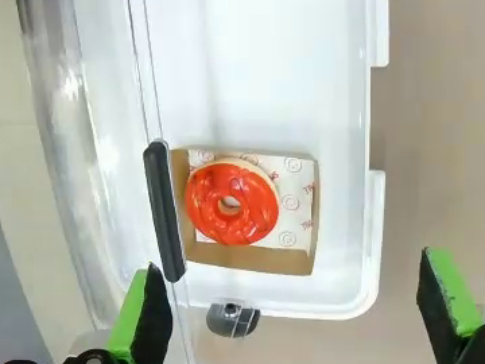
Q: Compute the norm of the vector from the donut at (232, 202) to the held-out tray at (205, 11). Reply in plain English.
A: Estimated: 7.3 inches.
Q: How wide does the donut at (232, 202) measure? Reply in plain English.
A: Somewhere near 3.5 inches.
